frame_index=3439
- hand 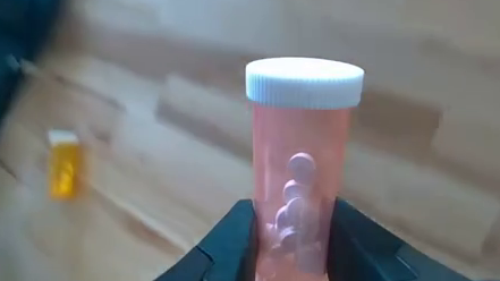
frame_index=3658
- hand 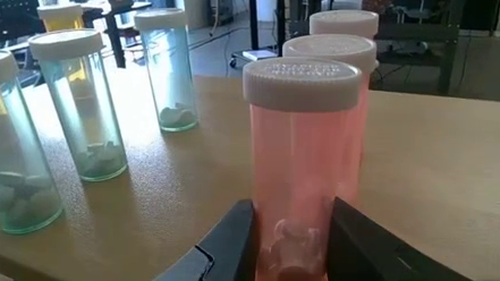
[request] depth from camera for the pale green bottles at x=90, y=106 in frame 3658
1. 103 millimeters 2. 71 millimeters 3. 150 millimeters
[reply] 3.
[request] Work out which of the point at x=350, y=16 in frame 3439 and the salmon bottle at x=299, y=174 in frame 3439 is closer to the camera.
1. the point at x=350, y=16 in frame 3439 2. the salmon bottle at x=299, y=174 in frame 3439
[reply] 2.
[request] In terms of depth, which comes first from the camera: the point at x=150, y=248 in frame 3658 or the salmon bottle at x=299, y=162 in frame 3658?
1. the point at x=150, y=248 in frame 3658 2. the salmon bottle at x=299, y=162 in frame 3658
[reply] 2.
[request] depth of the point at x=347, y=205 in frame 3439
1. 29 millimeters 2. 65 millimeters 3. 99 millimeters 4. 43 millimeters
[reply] 3.
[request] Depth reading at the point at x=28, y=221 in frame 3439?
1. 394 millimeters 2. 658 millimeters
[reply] 1.
